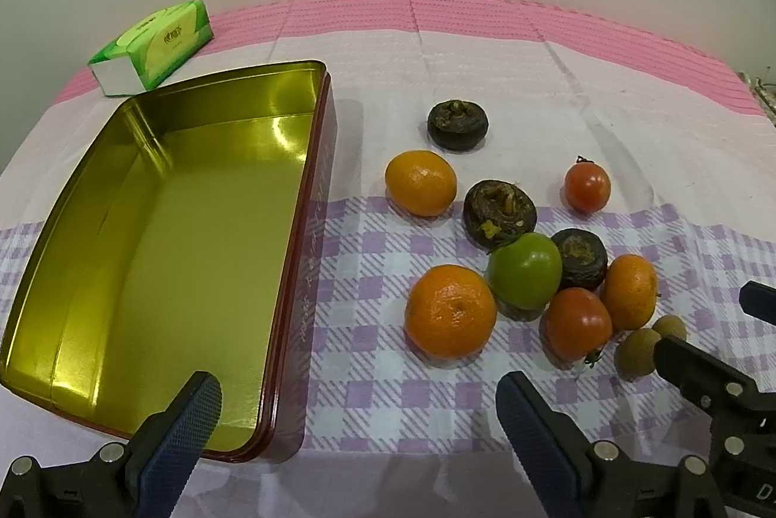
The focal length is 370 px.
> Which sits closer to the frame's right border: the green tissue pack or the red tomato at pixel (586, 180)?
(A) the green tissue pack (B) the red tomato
B
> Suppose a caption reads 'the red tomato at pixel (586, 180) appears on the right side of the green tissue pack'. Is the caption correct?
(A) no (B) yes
B
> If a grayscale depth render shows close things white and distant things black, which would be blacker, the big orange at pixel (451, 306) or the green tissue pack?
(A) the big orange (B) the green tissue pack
B
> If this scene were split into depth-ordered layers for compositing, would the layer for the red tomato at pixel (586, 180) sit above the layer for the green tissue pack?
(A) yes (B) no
A
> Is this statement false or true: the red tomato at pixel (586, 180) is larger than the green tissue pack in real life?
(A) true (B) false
B
